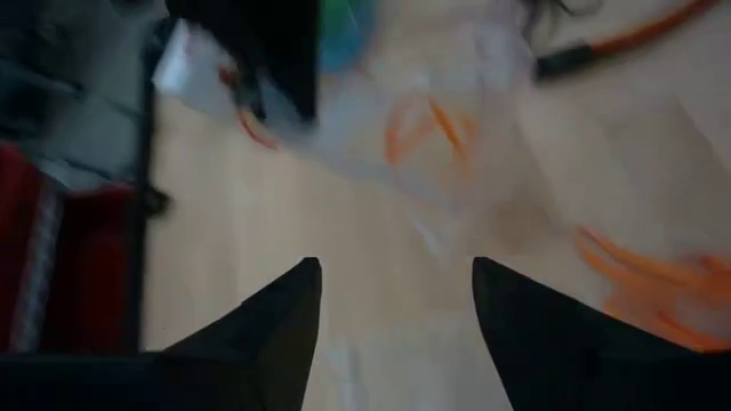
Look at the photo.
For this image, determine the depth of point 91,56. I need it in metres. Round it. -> Approx. 2.77 m
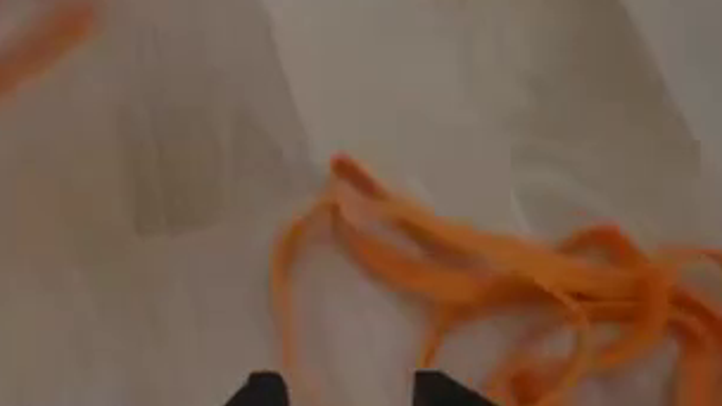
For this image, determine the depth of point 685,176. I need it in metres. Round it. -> Approx. 0.18 m
